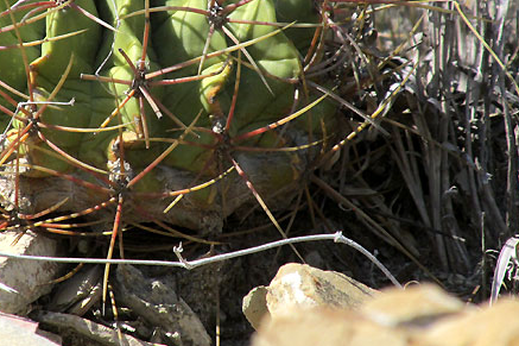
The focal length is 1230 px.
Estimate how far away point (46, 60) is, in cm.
46.2
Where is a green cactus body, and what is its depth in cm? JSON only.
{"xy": [103, 57], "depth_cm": 47.2}
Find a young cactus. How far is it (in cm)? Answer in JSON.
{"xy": [105, 27], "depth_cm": 48.5}
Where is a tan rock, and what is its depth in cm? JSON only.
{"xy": [303, 293], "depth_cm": 42.4}
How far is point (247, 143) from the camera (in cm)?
47.9
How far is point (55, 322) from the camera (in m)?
0.47
